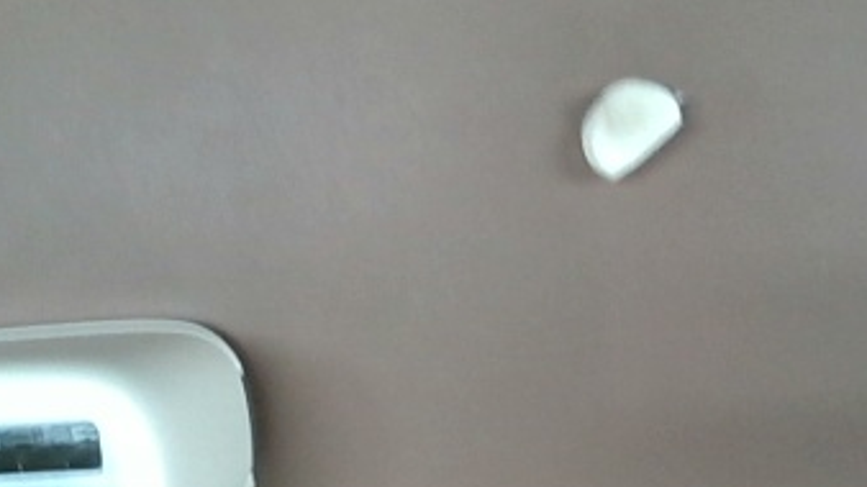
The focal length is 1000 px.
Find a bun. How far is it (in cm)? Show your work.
Pixel: (627, 129)
Edge pixels: (588, 164), (666, 86)
Size in the image = √((666 - 588)² + (164 - 86)²) = 110 px
Real size ≈ 6.4 cm
Depth = focal length × real size / size in the image = 1000 × 6.4 / 110 = 58.2 cm
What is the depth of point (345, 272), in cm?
63.9
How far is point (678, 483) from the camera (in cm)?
64.2
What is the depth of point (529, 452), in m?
0.646
